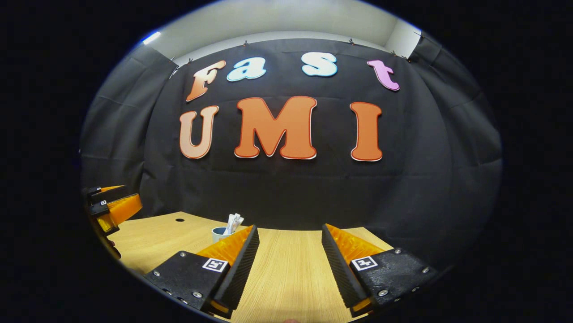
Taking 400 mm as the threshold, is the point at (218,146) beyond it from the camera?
Yes

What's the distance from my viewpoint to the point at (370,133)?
About 56.8 cm

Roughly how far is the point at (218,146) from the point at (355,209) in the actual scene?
About 73.7 cm

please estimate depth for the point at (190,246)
About 34.2 cm

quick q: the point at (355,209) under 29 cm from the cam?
No

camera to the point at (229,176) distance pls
About 63.5 cm

